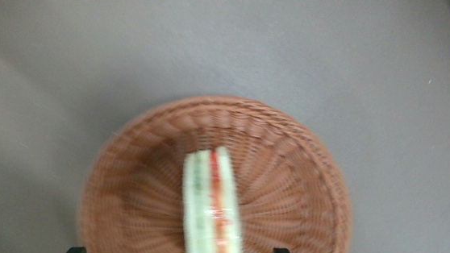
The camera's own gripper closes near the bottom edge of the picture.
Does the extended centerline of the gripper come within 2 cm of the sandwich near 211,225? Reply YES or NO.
NO

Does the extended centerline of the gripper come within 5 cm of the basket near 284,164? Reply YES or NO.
NO

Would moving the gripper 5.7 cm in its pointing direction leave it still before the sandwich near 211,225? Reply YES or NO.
YES

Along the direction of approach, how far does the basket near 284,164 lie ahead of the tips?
206 mm

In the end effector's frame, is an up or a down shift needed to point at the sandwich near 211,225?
down

